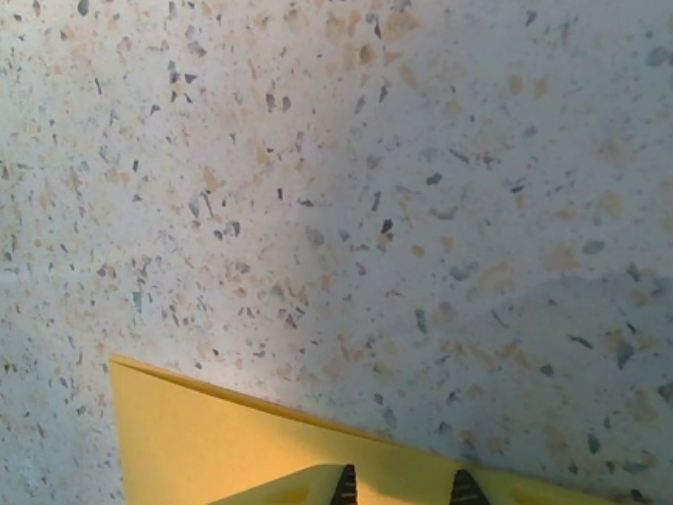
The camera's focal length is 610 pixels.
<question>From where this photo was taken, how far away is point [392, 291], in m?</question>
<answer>0.09 m</answer>
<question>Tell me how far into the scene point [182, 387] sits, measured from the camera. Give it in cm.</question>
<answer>12 cm</answer>
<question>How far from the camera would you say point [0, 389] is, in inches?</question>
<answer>7 in</answer>
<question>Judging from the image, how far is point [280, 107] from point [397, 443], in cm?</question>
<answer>6 cm</answer>
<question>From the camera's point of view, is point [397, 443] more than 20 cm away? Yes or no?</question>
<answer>No</answer>
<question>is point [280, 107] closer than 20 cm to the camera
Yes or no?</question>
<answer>Yes</answer>
